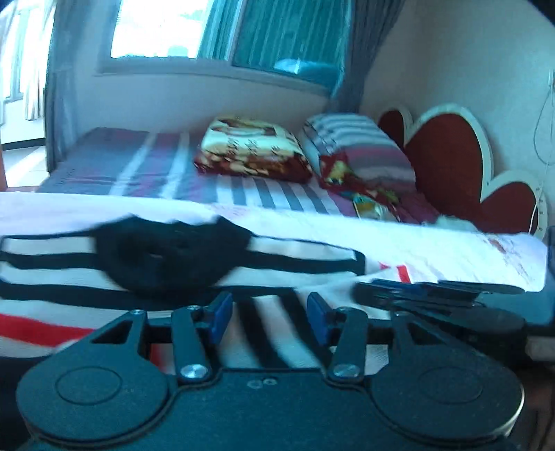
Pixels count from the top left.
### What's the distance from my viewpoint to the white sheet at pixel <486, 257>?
385 mm

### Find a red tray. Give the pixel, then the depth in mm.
not found

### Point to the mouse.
mouse not visible

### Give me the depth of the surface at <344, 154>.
1159 mm

